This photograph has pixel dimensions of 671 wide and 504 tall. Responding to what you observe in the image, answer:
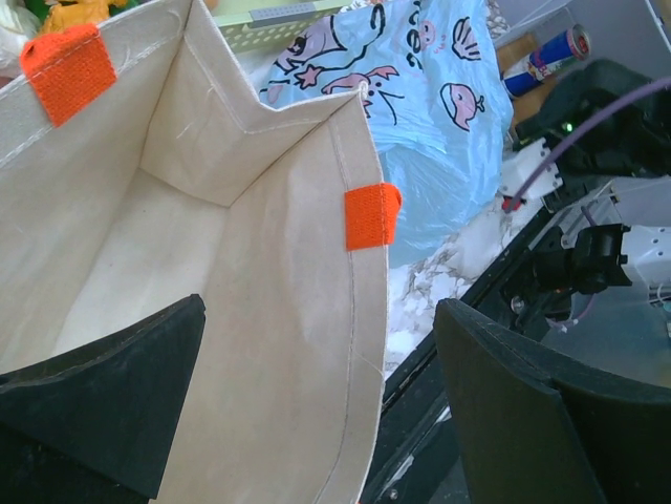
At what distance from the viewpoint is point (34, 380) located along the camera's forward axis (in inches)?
2.98

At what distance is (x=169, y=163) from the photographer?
1.145 feet

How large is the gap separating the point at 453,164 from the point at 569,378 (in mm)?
345

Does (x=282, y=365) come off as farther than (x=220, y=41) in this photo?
Yes

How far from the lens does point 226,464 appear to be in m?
0.305

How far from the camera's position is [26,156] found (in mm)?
185

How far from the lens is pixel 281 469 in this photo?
255 millimetres

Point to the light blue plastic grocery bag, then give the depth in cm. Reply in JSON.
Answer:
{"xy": [419, 95], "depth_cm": 40.7}

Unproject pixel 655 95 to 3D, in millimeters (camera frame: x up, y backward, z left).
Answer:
(139, -350, -273)

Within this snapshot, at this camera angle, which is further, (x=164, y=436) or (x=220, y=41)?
(x=220, y=41)

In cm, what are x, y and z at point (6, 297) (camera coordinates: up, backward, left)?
(-2.5, -25.3, 20.7)

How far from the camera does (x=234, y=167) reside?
30.8 centimetres

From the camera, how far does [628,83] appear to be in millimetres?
350

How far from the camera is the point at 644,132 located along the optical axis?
1.169 ft

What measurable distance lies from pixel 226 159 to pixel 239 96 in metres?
0.068

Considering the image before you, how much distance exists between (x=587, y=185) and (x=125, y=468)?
554 mm

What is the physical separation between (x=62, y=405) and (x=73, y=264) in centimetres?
30.9

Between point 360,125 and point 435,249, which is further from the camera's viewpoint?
point 435,249
